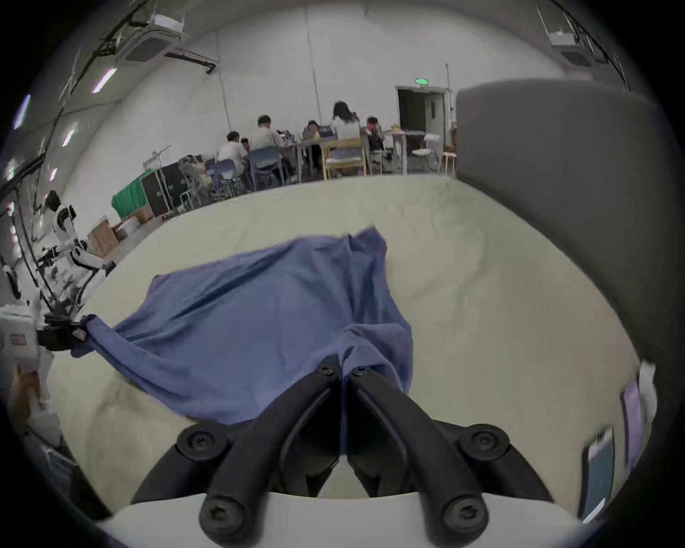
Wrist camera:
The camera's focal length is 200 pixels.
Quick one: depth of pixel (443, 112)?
around 4.16 m
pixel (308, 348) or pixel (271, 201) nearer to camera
pixel (308, 348)
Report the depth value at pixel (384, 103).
around 4.09 m
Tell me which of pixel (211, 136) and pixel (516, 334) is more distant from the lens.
pixel (211, 136)
